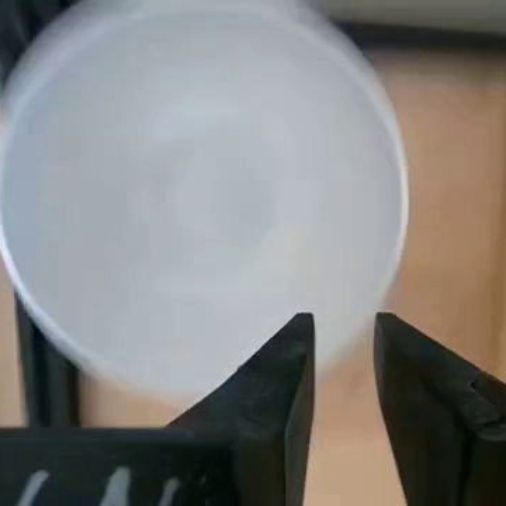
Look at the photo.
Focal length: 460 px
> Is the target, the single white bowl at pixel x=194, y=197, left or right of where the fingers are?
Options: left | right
left
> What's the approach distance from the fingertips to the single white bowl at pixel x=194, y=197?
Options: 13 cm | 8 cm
13 cm
